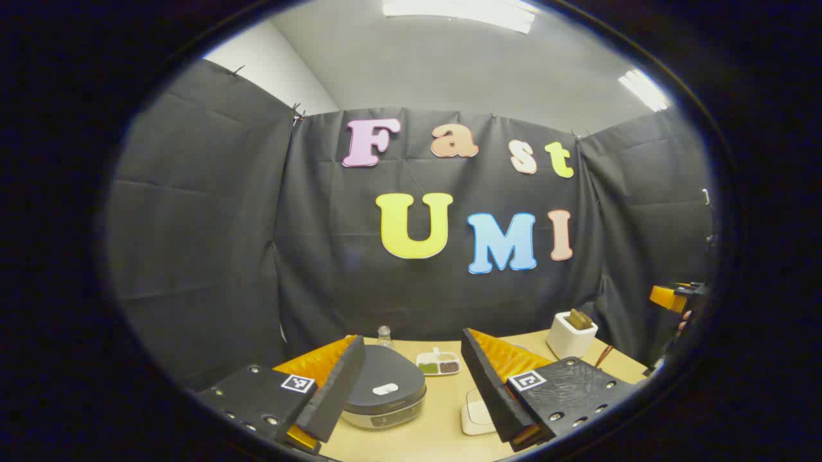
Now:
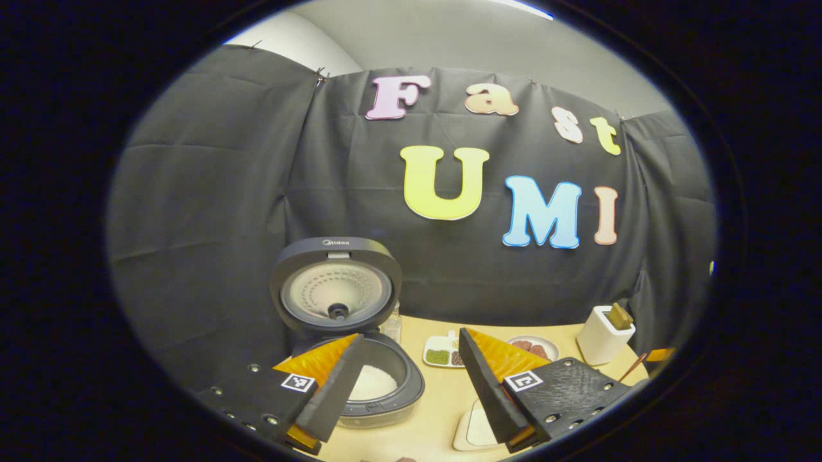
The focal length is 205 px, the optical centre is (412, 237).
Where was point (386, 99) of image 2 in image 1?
[361, 145]
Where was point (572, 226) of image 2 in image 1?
[529, 250]
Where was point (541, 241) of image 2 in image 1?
[502, 266]
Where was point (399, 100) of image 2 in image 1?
[372, 146]
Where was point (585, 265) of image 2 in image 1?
[544, 281]
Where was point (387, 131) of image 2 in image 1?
[363, 178]
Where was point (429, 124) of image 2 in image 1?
[400, 170]
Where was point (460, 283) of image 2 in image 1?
[436, 309]
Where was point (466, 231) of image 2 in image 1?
[437, 265]
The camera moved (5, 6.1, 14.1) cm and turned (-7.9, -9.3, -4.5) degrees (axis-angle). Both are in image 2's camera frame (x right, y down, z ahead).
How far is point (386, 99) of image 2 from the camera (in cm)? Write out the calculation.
Same point in image 1: (361, 145)
Lens distortion: too large to triangulate
Depth by eye ≈ 78.4 cm
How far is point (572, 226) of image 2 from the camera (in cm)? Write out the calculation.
Same point in image 1: (529, 250)
Lens distortion: too large to triangulate
Depth by eye ≈ 73.5 cm
